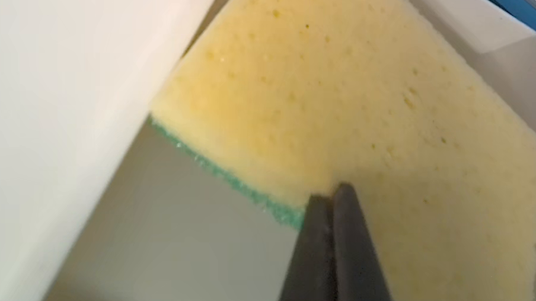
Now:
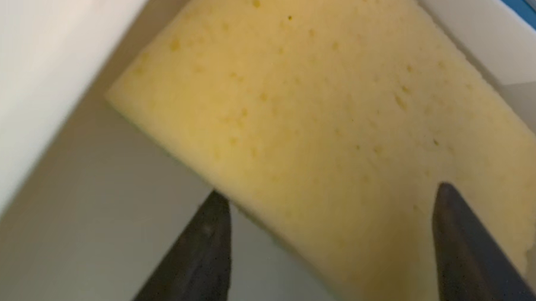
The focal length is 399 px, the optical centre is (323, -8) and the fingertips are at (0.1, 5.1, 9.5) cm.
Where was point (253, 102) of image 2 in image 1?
[284, 103]
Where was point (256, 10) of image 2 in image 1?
[277, 20]
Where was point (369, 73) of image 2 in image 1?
[380, 76]
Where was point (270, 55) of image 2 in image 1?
[293, 60]
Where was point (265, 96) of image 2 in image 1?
[293, 97]
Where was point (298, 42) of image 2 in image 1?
[316, 48]
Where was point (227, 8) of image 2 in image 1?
[251, 19]
